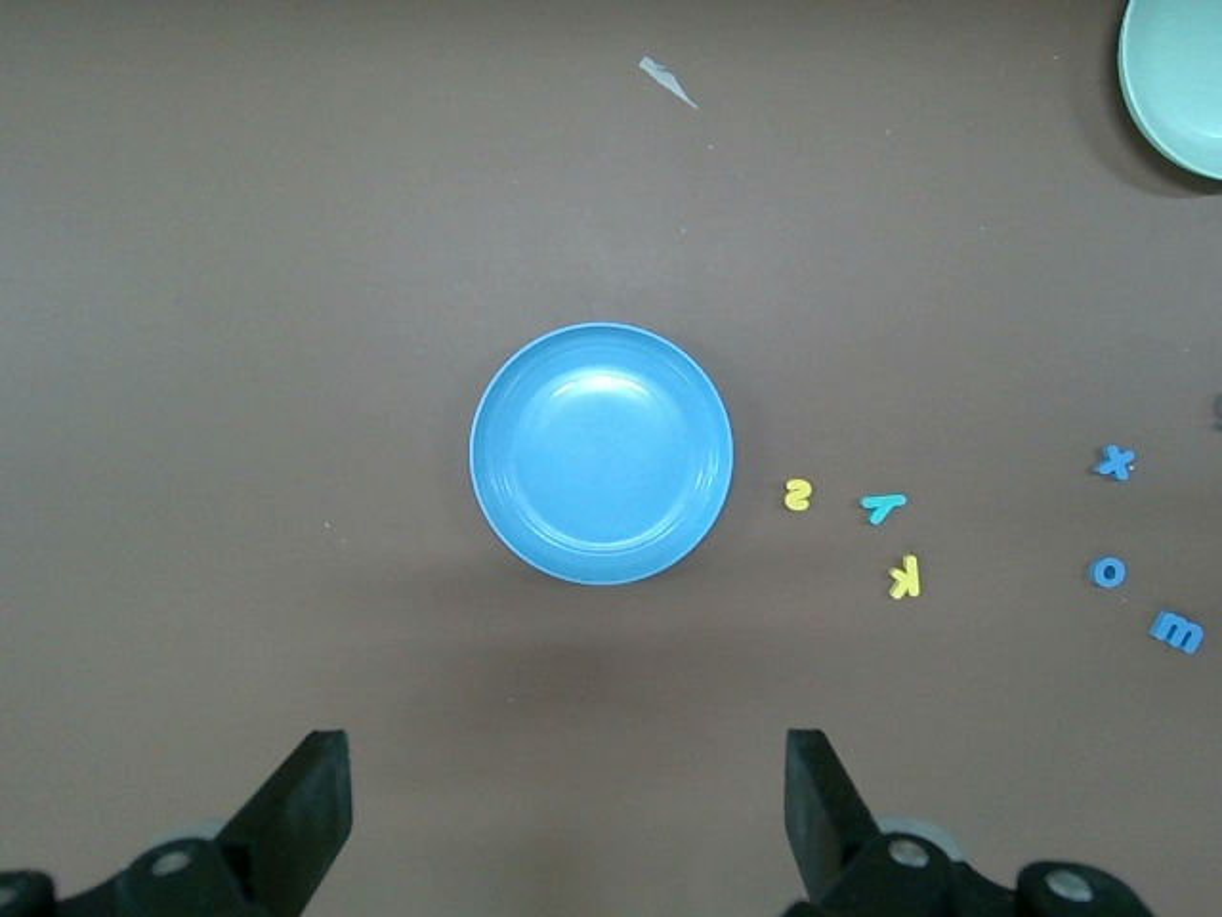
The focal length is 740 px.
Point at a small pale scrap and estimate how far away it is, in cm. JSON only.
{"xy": [652, 65], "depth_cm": 55.6}
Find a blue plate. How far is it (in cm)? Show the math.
Position in the image: (600, 430)
Endpoints: (470, 453), (732, 453)
Size in pixels = 732 - 470 = 262 px
True size ≈ 19.6 cm
Depth = focal length · true size / size in pixels = 740 · 19.6 / 262 = 55.4 cm
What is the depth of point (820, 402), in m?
0.580
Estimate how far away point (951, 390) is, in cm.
58.0
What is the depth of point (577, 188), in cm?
56.3
